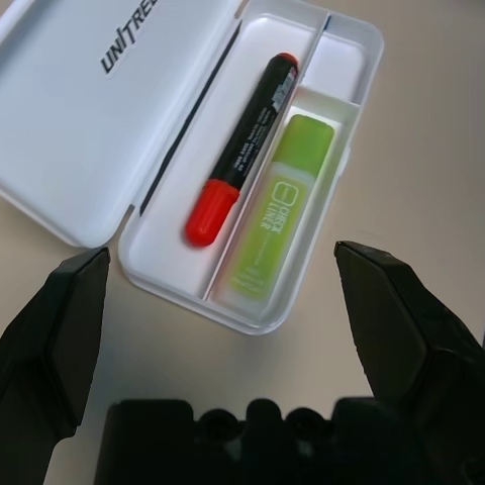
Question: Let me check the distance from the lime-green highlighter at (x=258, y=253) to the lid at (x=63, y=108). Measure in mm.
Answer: 106mm

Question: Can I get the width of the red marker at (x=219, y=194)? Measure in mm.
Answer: 16mm

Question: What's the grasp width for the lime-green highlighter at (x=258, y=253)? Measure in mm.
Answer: 25mm

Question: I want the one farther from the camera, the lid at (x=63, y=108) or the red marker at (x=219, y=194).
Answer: the red marker

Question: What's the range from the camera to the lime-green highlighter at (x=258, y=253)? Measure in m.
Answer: 0.19m

